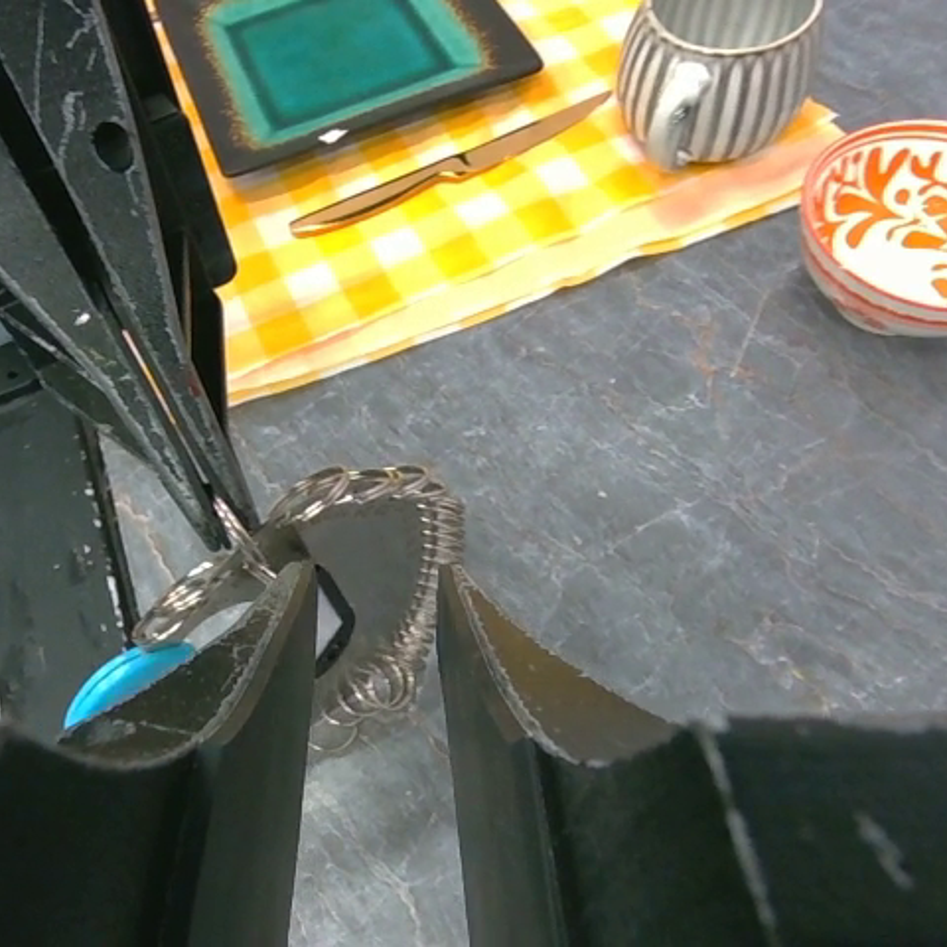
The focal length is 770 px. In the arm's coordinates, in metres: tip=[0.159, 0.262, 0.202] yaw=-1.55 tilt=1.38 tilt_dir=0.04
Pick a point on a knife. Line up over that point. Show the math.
Knife: at (480, 158)
Spot straight below the gripper: (430, 753)
Error right in the image: about 0.042 m
Error up in the image: about 0.332 m
Image right, in the arm's axes = (cos(yaw), sin(yaw)) = (cos(-1.55), sin(-1.55)) = (0.021, -1.000)
Image up, in the arm's axes = (-sin(yaw), cos(yaw)) = (1.000, 0.021)
Move = error right * image right + error up * image up = 0.042 * (0.021, -1.000) + 0.332 * (1.000, 0.021) = (0.333, -0.035) m
Target = tip + move = (0.159, 0.262) + (0.333, -0.035) = (0.492, 0.227) m
Length of the move = sqrt(0.333^2 + (-0.035)^2) = 0.335 m
Lined up to begin with (within 0.02 m)? 0.335 >= 0.02, so no
